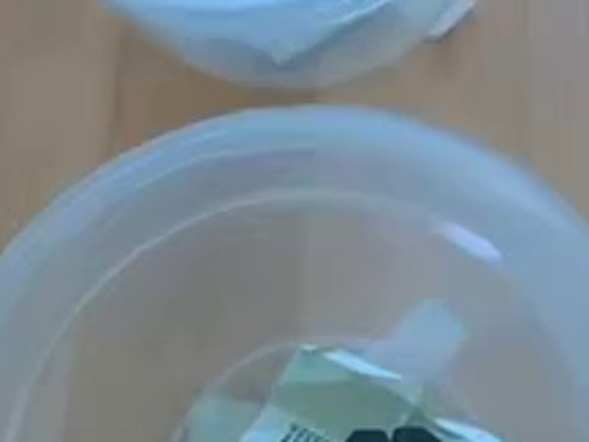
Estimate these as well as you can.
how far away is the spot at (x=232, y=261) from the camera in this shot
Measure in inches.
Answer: 7.2 inches.
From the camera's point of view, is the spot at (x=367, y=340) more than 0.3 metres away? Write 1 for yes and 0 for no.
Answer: 0
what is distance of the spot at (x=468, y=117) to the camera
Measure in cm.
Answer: 19.2 centimetres.
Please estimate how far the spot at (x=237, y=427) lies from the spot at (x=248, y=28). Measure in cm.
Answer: 7.4 centimetres.
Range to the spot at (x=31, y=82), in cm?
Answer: 21.4 centimetres.
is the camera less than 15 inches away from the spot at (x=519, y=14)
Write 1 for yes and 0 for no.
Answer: 1
